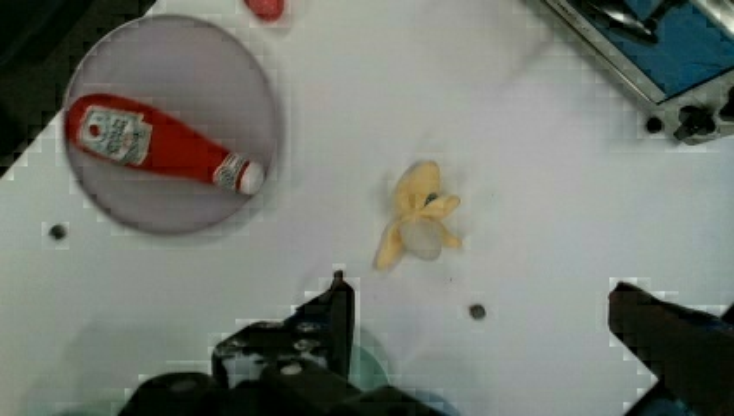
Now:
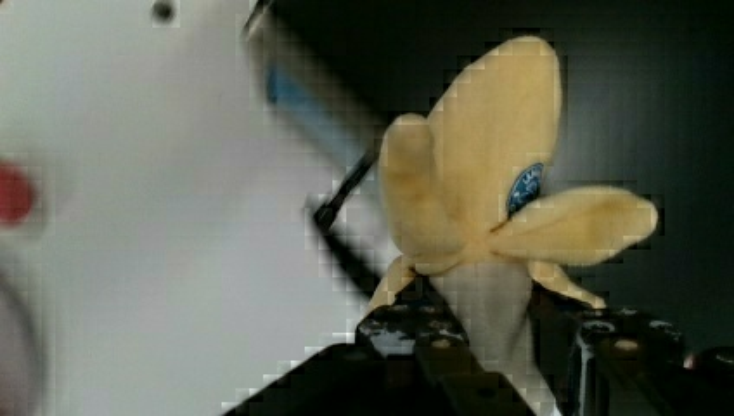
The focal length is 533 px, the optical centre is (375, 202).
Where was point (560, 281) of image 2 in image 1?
moved
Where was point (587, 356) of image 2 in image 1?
on the gripper
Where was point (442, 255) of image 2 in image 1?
moved
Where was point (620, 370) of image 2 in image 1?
on the gripper
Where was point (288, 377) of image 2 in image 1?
on the gripper
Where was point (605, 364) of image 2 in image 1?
on the gripper
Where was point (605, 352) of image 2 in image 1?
on the gripper
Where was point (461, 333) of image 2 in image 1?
on the gripper
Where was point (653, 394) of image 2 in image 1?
on the gripper
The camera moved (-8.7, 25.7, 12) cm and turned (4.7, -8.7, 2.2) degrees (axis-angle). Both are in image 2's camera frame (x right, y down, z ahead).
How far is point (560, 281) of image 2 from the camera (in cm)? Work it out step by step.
In image 1: it moved, so can't triangulate
Depth by eye ≈ 16.5 cm
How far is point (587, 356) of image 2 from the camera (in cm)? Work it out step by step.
In image 1: it moves with the camera, so can't triangulate
Depth by eye ≈ 12.2 cm
